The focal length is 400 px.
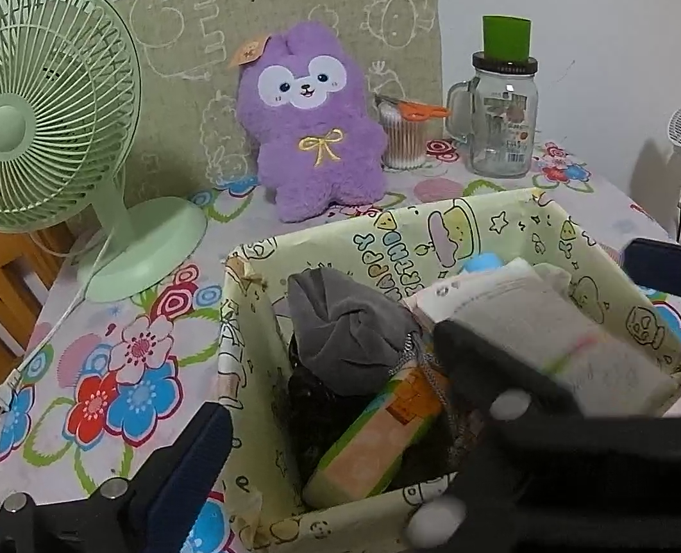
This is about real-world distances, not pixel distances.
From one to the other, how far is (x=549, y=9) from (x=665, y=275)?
1.724ft

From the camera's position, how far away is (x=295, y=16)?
39.0 cm

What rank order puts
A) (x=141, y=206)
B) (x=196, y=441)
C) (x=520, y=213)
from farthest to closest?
(x=141, y=206) → (x=520, y=213) → (x=196, y=441)

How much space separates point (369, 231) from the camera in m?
0.219

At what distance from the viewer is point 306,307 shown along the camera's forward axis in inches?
7.52

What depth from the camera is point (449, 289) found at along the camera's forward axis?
0.183 m

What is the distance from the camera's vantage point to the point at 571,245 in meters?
0.196

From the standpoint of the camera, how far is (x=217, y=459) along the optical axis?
0.323 ft

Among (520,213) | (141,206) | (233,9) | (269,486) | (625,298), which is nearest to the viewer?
(269,486)

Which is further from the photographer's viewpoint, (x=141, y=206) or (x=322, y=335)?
(x=141, y=206)

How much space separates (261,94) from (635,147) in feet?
2.262

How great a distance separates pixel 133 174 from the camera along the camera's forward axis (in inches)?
18.46

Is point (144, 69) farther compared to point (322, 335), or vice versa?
point (144, 69)

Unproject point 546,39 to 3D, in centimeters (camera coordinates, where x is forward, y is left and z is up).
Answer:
(44.2, -28.8, 35.3)

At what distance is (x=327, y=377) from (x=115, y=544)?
128mm

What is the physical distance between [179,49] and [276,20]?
11.8 cm

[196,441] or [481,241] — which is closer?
[196,441]

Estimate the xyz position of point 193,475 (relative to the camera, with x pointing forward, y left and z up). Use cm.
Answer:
(8.6, 3.8, -4.9)

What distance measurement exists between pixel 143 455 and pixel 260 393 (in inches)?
5.39

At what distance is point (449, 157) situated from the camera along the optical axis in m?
0.473

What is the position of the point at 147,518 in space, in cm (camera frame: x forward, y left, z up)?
(6.6, 4.3, -5.1)

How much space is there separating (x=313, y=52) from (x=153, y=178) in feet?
0.872

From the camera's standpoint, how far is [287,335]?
9.73 inches
